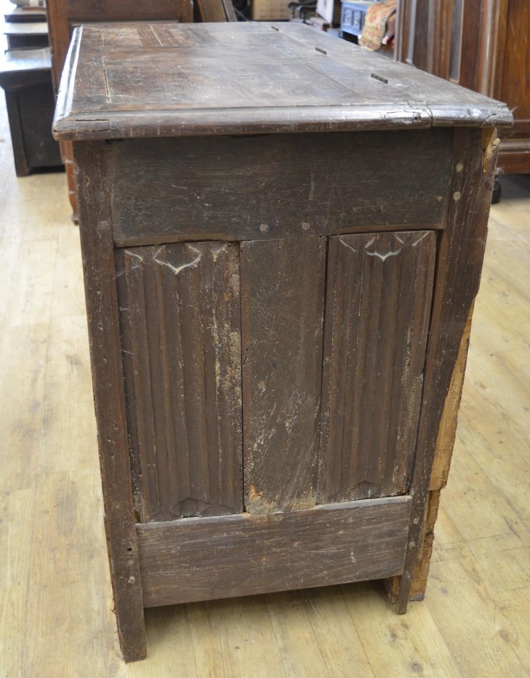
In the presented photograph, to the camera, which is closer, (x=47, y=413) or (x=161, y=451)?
(x=161, y=451)

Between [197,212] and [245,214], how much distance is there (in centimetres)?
6

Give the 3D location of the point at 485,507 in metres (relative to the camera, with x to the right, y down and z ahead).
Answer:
(0.48, 0.37, 1.69)

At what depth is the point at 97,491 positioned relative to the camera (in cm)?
175

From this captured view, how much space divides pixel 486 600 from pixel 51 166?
336cm

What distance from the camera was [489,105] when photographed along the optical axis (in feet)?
3.32

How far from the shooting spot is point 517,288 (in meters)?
2.70

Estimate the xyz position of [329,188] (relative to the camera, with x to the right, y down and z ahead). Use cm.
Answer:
(9, -20, 104)

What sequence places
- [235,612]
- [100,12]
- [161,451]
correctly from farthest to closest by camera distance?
1. [100,12]
2. [235,612]
3. [161,451]

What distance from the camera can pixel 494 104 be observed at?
103 cm

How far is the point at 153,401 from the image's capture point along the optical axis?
1146 mm

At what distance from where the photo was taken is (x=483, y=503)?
1704mm

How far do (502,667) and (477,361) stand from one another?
1.11m

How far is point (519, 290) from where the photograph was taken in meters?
2.69

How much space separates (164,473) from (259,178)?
49 cm

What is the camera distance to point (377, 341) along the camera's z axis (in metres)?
1.16

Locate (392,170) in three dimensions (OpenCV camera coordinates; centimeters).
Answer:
(17, -23, 104)

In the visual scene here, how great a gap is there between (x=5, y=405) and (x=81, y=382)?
0.22 meters

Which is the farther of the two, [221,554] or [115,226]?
[221,554]

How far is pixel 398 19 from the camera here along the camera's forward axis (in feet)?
13.2

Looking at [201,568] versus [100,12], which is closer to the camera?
[201,568]

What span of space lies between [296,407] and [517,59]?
8.70 ft

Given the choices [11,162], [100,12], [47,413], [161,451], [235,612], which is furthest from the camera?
[11,162]
